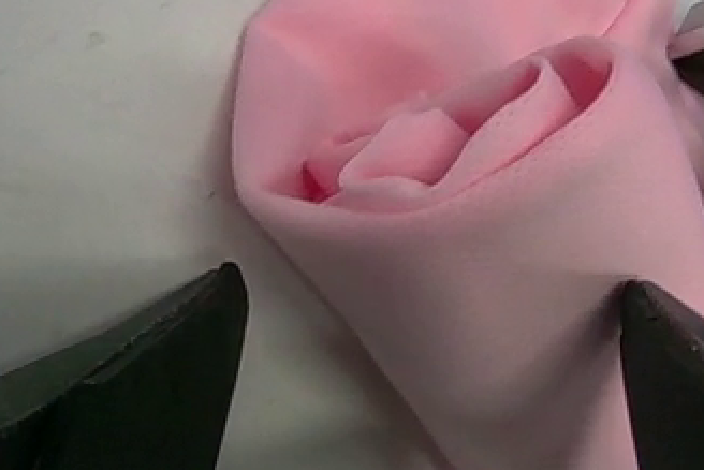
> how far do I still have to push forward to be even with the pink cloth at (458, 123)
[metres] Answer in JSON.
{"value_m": 0.026}
